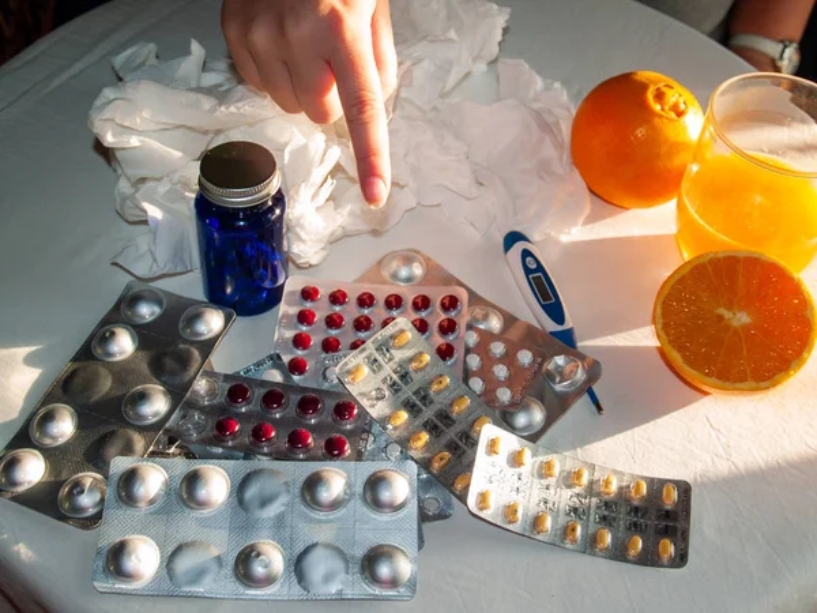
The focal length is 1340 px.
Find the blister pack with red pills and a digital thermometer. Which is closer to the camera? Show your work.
Blister pack with red pills: at (268, 420), depth ≈ 59.6 cm
Digital thermometer: at (541, 293), depth ≈ 65.9 cm
Comparison: 59.6 < 65.9
Closer to the camera: blister pack with red pills
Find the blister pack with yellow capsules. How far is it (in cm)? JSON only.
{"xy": [580, 501], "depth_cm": 58.3}
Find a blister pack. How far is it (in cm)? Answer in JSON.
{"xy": [259, 529], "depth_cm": 55.7}
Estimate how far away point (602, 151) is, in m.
0.684
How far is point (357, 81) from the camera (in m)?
0.628
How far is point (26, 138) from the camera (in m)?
0.708
